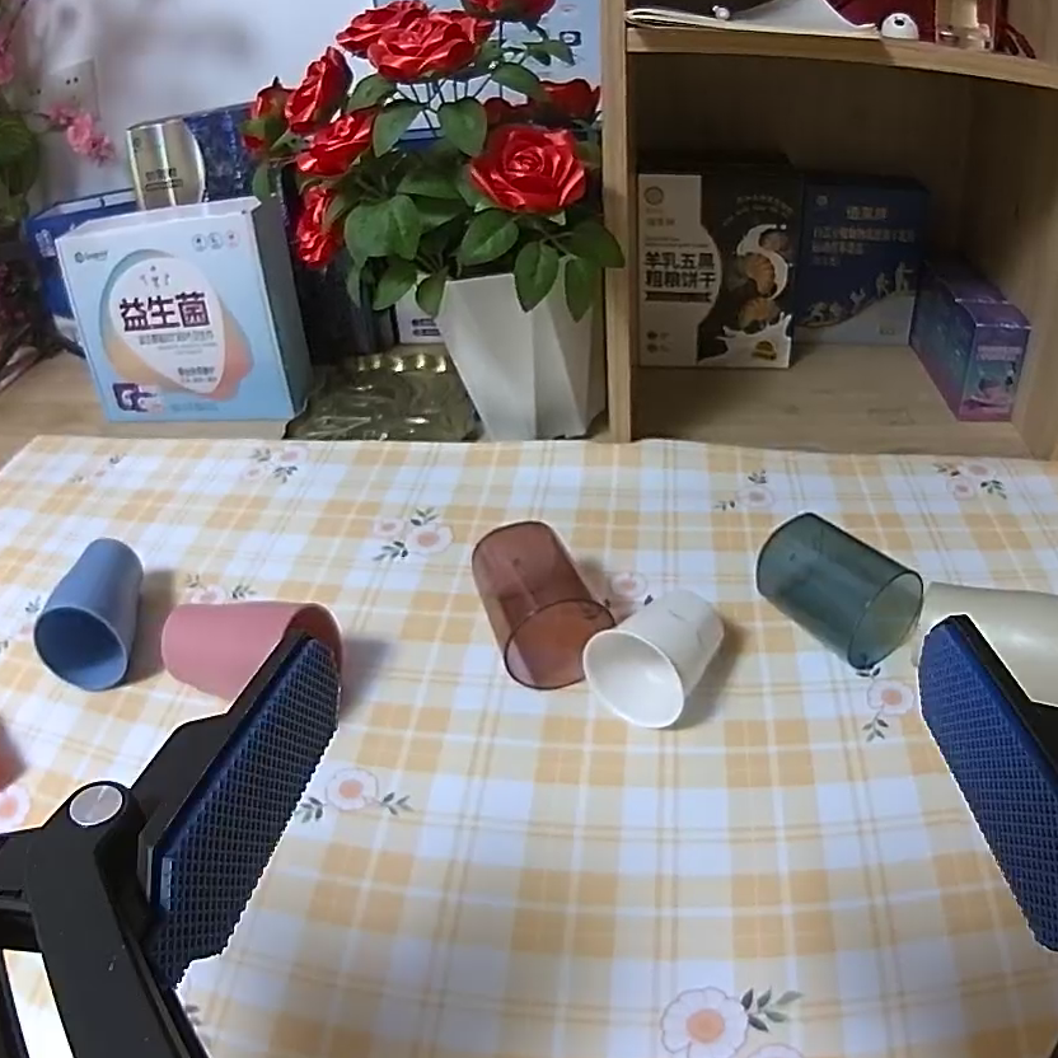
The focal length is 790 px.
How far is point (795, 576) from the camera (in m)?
0.477
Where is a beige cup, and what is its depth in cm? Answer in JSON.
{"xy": [1033, 628], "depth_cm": 40.5}
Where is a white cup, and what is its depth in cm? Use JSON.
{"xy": [659, 651], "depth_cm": 40.6}
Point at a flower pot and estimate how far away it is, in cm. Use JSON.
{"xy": [532, 375], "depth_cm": 68.3}
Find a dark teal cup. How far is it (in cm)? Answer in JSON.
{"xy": [857, 599], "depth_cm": 43.8}
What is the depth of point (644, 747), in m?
0.420
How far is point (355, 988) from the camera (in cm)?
28.5
